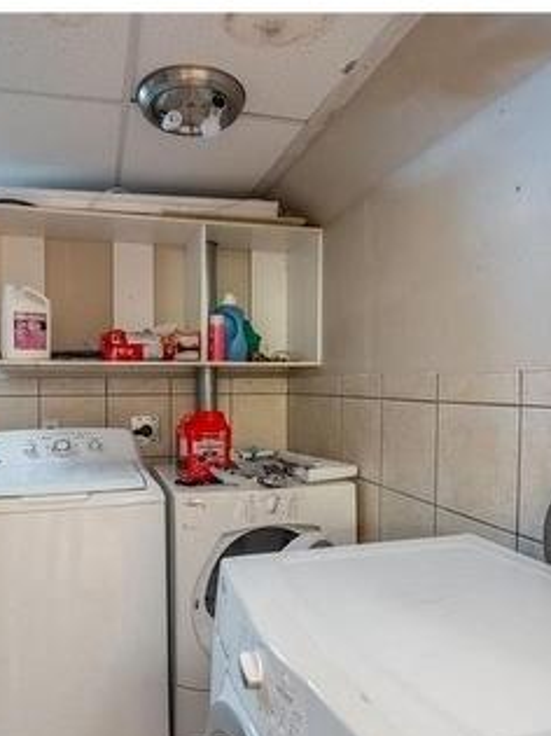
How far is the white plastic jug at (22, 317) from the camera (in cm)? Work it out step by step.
Edges: (25, 285), (25, 360)
Actual size: about 26.8 cm
Apparent size = 360 - 285 = 75 px
Focal length: about 480 px
Distance = focal length * actual size / apparent size = 480 * 26.8 / 75 = 171.5 cm
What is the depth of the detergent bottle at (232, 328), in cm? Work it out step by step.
Edges: (227, 295), (241, 362)
Actual size: about 27.8 cm
Apparent size = sqrt((241 - 227)^2 + (362 - 295)^2) = 68 px
Distance = focal length * actual size / apparent size = 480 * 27.8 / 68 = 196.2 cm
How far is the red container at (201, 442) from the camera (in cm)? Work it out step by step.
Edges: (201, 409), (201, 484)
Actual size: about 27.1 cm
Apparent size = 484 - 409 = 75 px
Distance = focal length * actual size / apparent size = 480 * 27.1 / 75 = 173.4 cm
